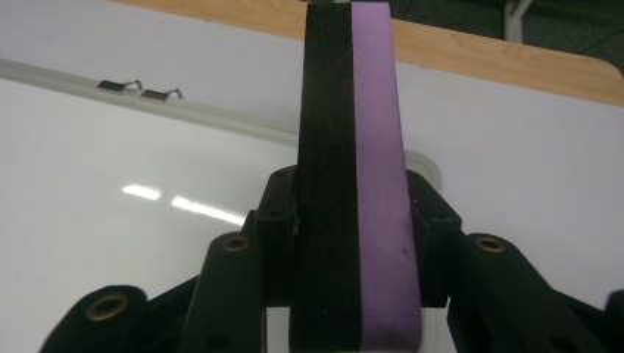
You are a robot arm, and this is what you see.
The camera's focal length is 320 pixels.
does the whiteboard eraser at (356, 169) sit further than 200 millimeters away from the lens no
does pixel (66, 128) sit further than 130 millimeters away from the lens yes
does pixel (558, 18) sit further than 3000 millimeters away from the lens no
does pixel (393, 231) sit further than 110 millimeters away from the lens no
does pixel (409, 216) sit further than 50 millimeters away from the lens yes
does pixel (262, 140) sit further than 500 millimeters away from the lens no
